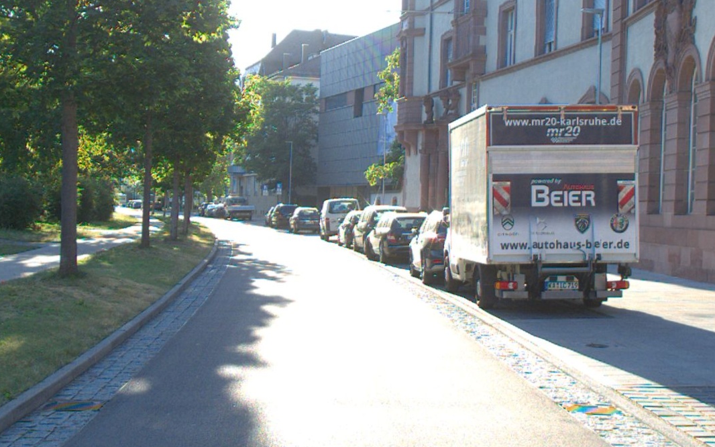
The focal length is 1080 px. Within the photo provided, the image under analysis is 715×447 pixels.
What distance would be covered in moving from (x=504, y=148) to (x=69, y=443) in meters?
10.3

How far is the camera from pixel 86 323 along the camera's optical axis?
13.1 metres

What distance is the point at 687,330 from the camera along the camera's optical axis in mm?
14446

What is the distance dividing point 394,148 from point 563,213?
176ft

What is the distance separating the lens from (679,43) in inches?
1040

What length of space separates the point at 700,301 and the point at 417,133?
119 feet

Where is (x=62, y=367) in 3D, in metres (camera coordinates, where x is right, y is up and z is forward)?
(-2.77, -1.29, 10.08)

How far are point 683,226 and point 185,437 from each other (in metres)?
20.5

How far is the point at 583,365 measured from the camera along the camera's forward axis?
11361 mm

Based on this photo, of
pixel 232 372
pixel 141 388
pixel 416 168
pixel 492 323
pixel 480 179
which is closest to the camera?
pixel 141 388

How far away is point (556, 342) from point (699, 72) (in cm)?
1485

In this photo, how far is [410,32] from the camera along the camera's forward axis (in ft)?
178

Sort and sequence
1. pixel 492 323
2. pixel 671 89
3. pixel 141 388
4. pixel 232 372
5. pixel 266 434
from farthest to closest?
pixel 671 89 → pixel 492 323 → pixel 232 372 → pixel 141 388 → pixel 266 434

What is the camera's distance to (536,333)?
14106mm

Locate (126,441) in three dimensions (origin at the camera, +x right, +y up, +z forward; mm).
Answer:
(-1597, -1432, 7434)

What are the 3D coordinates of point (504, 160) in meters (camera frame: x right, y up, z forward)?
(2.22, 0.92, 16.46)

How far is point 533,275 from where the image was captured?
18167 mm

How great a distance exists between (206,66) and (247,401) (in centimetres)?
1963

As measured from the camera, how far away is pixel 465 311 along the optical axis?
17376 mm

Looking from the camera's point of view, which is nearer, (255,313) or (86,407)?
(86,407)

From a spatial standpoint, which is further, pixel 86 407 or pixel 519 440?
pixel 86 407

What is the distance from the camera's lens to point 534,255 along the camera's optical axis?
16.5 metres

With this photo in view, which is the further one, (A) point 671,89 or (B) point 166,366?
(A) point 671,89
